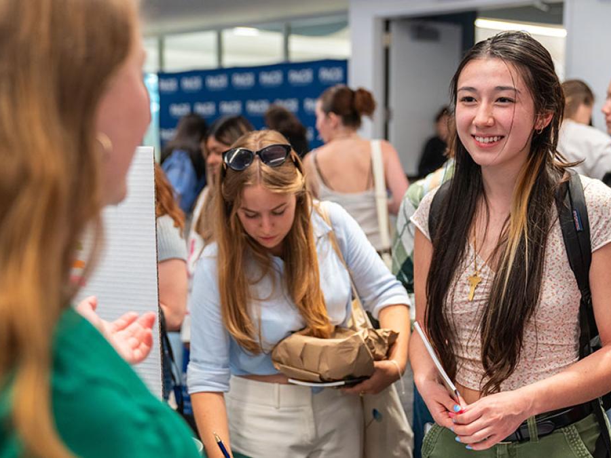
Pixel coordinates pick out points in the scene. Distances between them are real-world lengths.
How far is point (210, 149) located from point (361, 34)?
14.8 ft

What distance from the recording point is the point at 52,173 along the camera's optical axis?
0.65m

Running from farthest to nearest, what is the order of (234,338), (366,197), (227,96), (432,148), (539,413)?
1. (227,96)
2. (432,148)
3. (366,197)
4. (234,338)
5. (539,413)

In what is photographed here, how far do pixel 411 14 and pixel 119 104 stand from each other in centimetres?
753

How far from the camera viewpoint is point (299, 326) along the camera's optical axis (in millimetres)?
2118

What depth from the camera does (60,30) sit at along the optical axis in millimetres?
673

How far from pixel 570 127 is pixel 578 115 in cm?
23

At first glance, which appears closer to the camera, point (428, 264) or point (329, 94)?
point (428, 264)

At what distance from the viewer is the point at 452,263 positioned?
1755 mm

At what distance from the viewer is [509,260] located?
166 centimetres

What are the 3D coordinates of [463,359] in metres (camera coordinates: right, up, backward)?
(0.35, -0.29, -1.78)

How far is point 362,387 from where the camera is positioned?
2.11 metres

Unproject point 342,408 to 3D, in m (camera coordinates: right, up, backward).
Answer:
(0.10, -0.49, -2.16)

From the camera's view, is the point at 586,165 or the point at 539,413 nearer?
the point at 539,413

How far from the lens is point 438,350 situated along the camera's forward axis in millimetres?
1819

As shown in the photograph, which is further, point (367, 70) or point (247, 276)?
point (367, 70)

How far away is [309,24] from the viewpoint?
974 centimetres

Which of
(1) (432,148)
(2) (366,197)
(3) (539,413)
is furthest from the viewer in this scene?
(1) (432,148)

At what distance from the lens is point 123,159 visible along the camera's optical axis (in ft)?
2.61

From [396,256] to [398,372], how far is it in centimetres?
70

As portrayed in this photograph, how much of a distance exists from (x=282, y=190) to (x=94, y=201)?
1.43 m

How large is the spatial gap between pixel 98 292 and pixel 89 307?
24.7 inches

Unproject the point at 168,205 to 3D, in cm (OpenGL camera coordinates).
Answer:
(-52, 9, -299)
